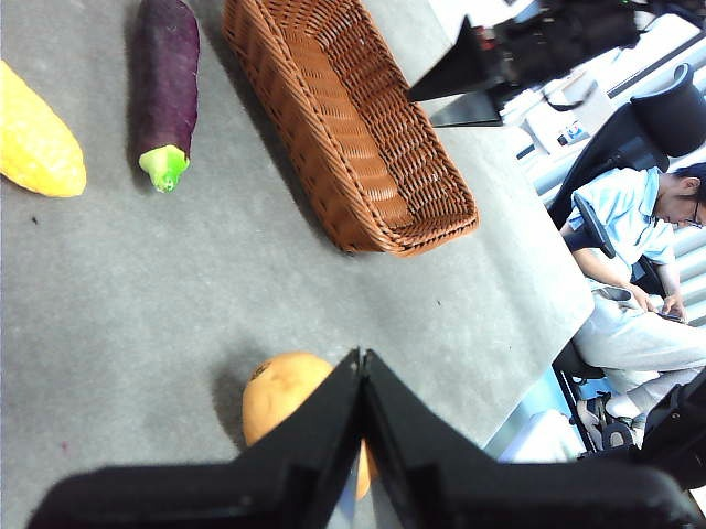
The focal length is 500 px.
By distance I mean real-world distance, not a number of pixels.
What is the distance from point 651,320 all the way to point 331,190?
4.798 feet

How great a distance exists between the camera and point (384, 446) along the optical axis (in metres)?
0.091

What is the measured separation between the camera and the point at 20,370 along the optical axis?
8.47 inches

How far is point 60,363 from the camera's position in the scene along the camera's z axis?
0.747ft

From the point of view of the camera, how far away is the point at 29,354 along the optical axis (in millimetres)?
220

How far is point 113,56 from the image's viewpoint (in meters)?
0.334

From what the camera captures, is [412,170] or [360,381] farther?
[412,170]

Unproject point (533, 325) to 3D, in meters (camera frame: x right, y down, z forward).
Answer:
(0.217, 0.076, 0.633)

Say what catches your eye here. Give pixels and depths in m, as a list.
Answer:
- seated person [634, 244]: 1.658 m
- potato [281, 398]: 0.249 m
- basket [353, 122]: 0.526 m
- corn [39, 144]: 0.233 m
- eggplant [167, 83]: 0.315 m

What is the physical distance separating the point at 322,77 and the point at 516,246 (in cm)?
36.8

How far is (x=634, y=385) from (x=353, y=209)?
5.146 feet

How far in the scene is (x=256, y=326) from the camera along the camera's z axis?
31.8 centimetres

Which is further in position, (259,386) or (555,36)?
(555,36)

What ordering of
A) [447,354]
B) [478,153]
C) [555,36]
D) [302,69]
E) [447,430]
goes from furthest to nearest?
1. [478,153]
2. [302,69]
3. [447,354]
4. [555,36]
5. [447,430]

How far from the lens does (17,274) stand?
0.760 ft

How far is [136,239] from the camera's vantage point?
28.4cm

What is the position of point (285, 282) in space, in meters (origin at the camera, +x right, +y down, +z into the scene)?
(-0.054, 0.012, 0.354)

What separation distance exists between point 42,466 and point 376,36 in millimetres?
478
